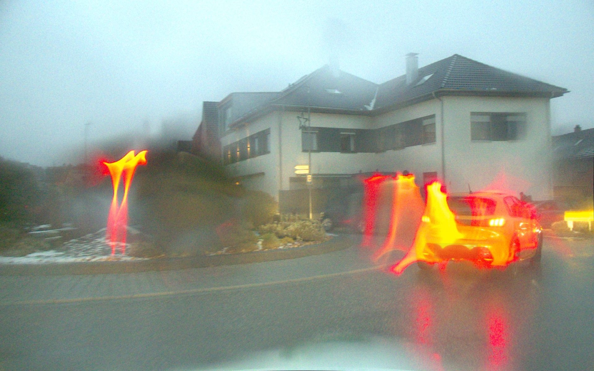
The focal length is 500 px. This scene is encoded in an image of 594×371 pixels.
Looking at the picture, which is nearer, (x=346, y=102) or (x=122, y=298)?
(x=122, y=298)

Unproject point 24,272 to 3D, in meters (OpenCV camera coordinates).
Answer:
(-4.67, 1.45, 8.43)

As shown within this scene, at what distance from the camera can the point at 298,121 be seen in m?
35.0

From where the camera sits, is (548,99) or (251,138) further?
(251,138)

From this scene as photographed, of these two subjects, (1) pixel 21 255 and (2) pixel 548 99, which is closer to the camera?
(1) pixel 21 255

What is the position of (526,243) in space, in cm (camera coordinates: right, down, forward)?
(402, 104, 895)

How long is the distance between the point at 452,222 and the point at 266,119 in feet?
92.9

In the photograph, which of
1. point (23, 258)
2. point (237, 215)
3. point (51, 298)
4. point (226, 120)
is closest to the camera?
point (51, 298)

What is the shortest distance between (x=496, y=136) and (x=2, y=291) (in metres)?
28.8

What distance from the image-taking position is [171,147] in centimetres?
5859

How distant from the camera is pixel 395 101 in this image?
3393 cm

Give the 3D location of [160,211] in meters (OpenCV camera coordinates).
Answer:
(-3.73, 0.74, 13.19)

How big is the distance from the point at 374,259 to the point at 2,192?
322 inches

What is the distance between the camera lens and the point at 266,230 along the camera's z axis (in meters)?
13.1

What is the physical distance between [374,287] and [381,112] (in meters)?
29.4

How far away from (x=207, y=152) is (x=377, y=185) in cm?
2627

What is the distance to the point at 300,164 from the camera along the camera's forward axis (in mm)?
32068

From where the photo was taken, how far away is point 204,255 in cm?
989

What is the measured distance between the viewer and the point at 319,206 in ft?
104

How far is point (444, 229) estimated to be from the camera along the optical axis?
337 inches

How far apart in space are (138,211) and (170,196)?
99.4 inches

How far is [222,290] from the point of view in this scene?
24.5ft

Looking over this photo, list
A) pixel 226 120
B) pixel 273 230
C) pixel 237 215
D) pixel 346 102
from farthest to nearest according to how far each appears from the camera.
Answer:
pixel 226 120 > pixel 346 102 > pixel 273 230 > pixel 237 215
